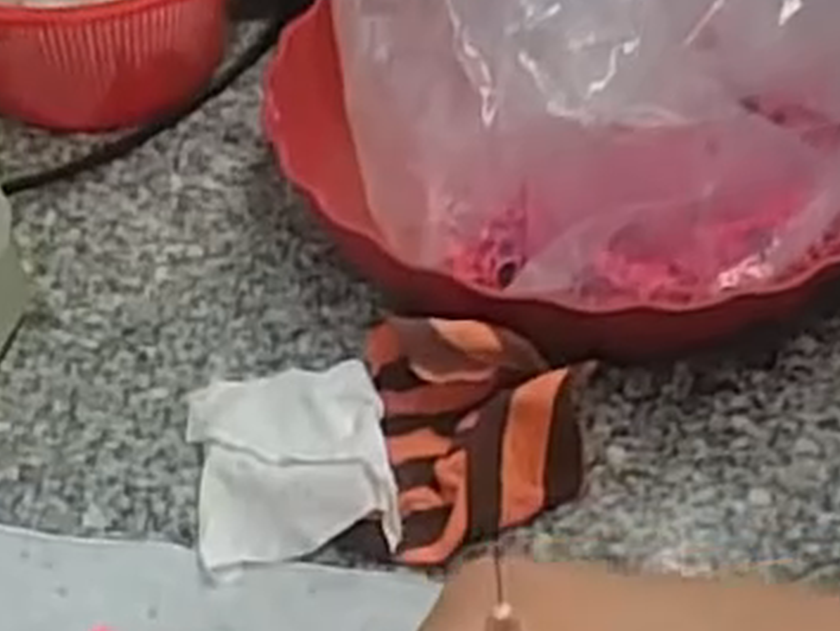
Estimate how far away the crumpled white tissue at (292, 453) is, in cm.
46.3
